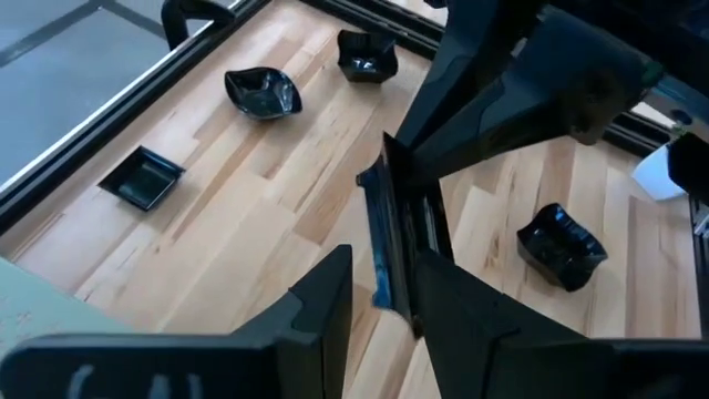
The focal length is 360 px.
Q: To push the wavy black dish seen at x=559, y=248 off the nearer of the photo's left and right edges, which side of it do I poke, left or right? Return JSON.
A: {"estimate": "left"}
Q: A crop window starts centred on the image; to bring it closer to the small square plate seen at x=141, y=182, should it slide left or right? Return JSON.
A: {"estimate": "left"}
